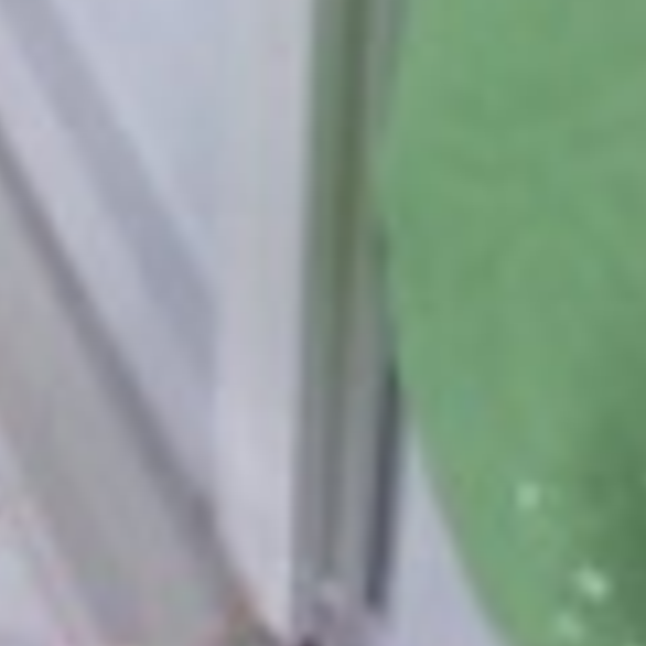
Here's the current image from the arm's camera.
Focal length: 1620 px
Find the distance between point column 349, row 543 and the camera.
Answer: about 0.116 m
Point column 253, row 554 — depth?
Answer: about 0.118 m
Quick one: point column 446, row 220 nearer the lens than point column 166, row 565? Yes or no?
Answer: yes
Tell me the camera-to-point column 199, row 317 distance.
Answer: about 0.129 m
